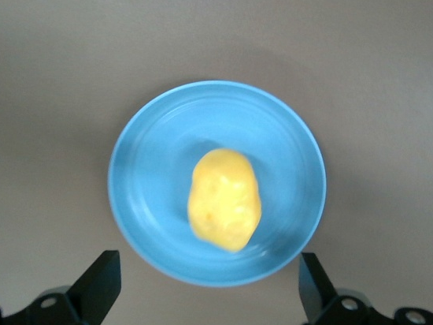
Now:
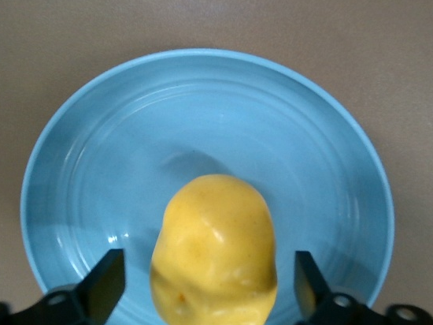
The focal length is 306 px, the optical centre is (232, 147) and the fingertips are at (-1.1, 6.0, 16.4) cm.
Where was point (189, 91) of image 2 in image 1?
[199, 104]
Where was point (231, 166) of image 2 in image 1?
[227, 145]
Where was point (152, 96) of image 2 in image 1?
[177, 110]
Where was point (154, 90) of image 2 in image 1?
[178, 106]
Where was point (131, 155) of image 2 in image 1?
[167, 145]
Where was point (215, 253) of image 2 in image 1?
[223, 188]
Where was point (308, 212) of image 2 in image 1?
[277, 168]
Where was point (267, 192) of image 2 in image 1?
[251, 157]
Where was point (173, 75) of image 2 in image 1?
[189, 96]
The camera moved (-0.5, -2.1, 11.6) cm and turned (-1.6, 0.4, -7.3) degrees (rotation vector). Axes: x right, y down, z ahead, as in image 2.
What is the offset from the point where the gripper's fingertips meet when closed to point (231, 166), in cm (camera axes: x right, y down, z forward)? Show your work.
Same point in image 1: (227, 145)
Lens distortion: small
Corrected for the turn = (227, 145) rotated by (1.6, -0.4, 7.3) degrees = (226, 136)
Parallax in y = 136 − 166 = -30 px
Pixels from centre = 136 − 147 = -11 px
Depth = (focal length × move down − pixels from centre × move ahead) ÷ parallax = (306 × (-2.1) − (-11) × 11.6) ÷ (-30) = (-642.6 − (-127.6)) ÷ (-30) = -515 ÷ (-30) = 17.2 cm
Right of the camera = (x − centre x) × depth ÷ focal length = (231 − 232) × 17.2 ÷ 306 = -0.1 cm
Down from the camera = (y − centre y) × depth ÷ focal length = (166 − 147) × 17.2 ÷ 306 = 1.1 cm
Offset = (right, down, depth) − fingertips = (-0.1, 1.1, 17.2) − (-1.1, 6.0, 16.4) = (1.0, -4.9, 0.8) cm
Between the fingers? no
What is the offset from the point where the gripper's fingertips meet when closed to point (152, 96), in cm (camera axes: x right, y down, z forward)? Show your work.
Same point in image 1: (177, 110)
Lens distortion: small
Corrected for the turn = (177, 110) rotated by (1.6, -0.4, 7.3) degrees = (180, 94)
Parallax in x = 180 − 152 = 28 px
Pixels from centre = 180 − 232 = -52 px
Depth = (focal length × move right − pixels from centre × move ahead) ÷ parallax = (306 × (-0.5) − (-52) × 11.6) ÷ 28 = (-153 − (-603.2)) ÷ 28 = 450.2 ÷ 28 = 16.1 cm
Right of the camera = (x − centre x) × depth ÷ focal length = (152 − 232) × 16.1 ÷ 306 = -4.2 cm
Down from the camera = (y − centre y) × depth ÷ focal length = (96 − 147) × 16.1 ÷ 306 = -2.7 cm
Offset = (right, down, depth) − fingertips = (-4.2, -2.7, 16.1) − (-1.1, 6.0, 16.4) = (-3.1, -8.7, -0.3) cm
Between the fingers? no
